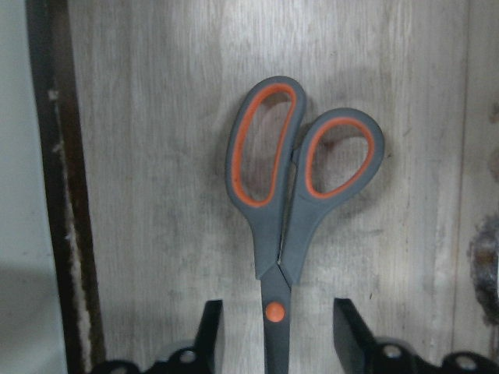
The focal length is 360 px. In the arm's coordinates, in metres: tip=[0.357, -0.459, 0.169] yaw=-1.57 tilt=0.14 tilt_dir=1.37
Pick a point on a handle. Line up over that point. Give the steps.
Handle: pixel (262, 213)
Going straight down, the gripper lands at: (282, 290)
Gap right in the image ≈ -0.010 m
Gap up in the image ≈ 0.041 m
Image right, in the arm's axes = (cos(yaw), sin(yaw)) = (cos(-1.57), sin(-1.57)) = (0.001, -1.000)
Image up, in the arm's axes = (-sin(yaw), cos(yaw)) = (1.000, 0.001)
Move = gap right * image right + gap up * image up = -0.010 * (0.001, -1.000) + 0.041 * (1.000, 0.001) = (0.041, 0.010) m
New position = tip + move = (0.357, -0.459) + (0.041, 0.010) = (0.398, -0.449) m
Distance to move = sqrt(0.041^2 + 0.010^2) = 0.042 m
Already lined up (within 0.02 m)? 0.042 >= 0.02, so no
